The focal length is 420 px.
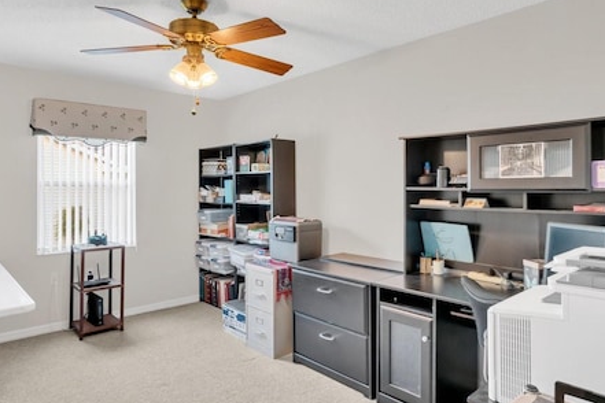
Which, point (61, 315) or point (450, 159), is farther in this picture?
point (61, 315)

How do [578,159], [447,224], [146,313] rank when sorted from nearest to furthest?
[578,159] < [447,224] < [146,313]

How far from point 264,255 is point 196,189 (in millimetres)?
1529

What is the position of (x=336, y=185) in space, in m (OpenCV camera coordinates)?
(0.31, -0.15, 3.85)

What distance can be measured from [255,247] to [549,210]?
2.78 m

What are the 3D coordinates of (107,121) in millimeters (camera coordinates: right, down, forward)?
(-1978, -821, 4254)

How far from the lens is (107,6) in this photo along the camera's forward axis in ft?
8.16

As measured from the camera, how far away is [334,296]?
2986mm

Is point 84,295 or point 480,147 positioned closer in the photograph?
point 480,147

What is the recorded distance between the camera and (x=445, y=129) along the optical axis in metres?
3.03

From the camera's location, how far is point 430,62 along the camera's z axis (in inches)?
122

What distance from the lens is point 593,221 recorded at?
2.32 meters

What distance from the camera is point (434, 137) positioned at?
9.02ft

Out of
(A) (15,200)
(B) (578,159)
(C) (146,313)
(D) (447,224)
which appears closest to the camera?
(B) (578,159)

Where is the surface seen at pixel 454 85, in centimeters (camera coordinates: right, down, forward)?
(109, -83, 298)

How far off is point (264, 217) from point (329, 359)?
2098 mm

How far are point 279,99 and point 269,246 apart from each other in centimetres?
156

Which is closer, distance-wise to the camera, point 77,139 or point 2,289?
point 2,289

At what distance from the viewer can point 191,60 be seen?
2.37 m

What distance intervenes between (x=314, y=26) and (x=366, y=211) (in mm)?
1557

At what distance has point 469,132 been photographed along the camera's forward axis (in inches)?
99.4

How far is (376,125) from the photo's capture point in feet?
11.4

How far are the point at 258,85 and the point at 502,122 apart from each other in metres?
2.65
